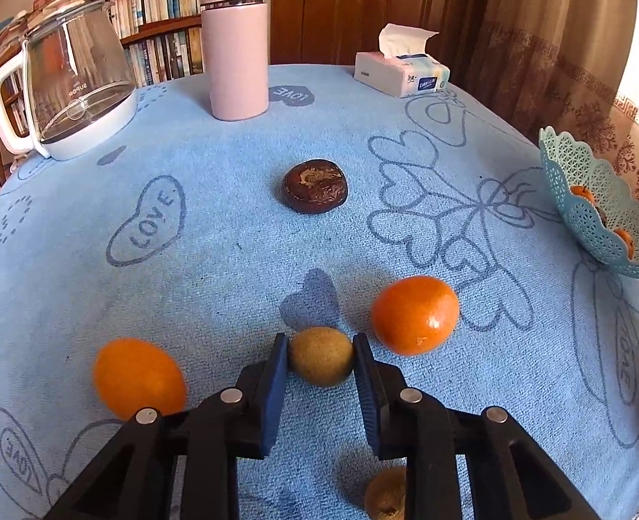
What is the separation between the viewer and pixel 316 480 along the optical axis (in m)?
0.091

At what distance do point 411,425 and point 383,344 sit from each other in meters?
0.057

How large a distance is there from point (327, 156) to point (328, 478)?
0.216 metres

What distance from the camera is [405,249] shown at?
16.8cm

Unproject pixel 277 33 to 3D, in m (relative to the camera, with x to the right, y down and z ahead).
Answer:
(-0.164, -0.890, 0.854)

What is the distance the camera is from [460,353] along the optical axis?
129 mm

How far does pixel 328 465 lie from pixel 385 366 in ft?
0.167

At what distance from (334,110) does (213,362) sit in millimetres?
270

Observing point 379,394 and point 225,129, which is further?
point 225,129

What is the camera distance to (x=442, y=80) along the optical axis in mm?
353

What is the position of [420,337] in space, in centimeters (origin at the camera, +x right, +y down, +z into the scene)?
(4.2, 3.2, 11.1)

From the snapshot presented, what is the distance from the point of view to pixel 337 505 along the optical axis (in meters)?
0.084

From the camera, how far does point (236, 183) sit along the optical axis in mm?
194

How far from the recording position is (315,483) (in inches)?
3.56

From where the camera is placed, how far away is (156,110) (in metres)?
0.279

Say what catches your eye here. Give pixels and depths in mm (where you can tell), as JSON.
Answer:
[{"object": "orange", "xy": [415, 315], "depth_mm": 112}, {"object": "tissue box", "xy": [401, 75], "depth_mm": 305}, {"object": "pink flask", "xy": [234, 45], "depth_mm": 199}, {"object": "glass kettle", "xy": [77, 77]}, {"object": "small brown fruit", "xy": [322, 357], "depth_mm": 106}, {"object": "dark round fruit", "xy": [316, 187], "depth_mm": 170}]

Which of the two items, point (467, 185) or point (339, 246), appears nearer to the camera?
point (339, 246)

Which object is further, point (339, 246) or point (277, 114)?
point (277, 114)
